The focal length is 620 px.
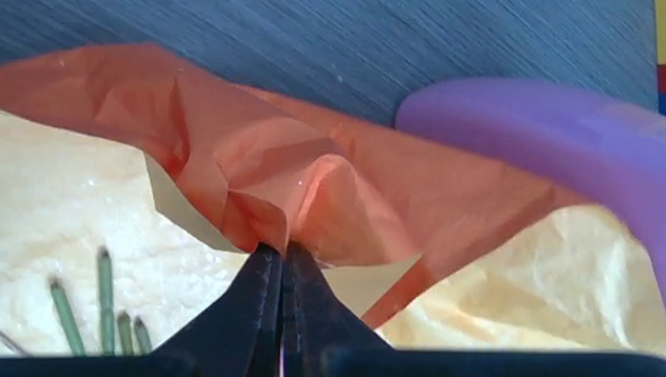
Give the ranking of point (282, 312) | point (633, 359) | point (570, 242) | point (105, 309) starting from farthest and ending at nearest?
point (105, 309), point (570, 242), point (282, 312), point (633, 359)

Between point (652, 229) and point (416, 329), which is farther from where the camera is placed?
point (416, 329)

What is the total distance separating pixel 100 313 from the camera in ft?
0.78

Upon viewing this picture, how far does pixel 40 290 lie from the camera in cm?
22.5

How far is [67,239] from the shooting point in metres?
0.23

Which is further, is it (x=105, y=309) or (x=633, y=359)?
(x=105, y=309)

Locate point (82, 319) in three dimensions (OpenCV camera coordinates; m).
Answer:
(-0.099, 0.051, 0.235)

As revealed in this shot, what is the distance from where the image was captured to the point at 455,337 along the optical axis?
292 millimetres

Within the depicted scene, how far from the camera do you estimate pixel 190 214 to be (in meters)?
0.15

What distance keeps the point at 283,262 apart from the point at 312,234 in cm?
2.0

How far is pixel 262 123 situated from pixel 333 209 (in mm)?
27

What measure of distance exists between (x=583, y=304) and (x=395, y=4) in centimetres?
15.9

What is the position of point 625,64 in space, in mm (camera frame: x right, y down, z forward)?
(181, -77, 396)

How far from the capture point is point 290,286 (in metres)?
0.12

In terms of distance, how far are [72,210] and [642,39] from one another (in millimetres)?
357

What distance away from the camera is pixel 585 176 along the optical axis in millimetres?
231

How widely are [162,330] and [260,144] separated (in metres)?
0.14

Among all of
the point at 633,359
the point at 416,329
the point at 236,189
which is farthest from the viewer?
the point at 416,329

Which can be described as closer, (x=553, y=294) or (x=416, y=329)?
(x=553, y=294)

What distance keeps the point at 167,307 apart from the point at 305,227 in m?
0.13

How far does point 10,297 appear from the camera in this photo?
0.22m

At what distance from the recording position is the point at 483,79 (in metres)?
0.32

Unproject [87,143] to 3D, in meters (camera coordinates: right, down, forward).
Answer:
(-0.093, -0.017, 0.227)
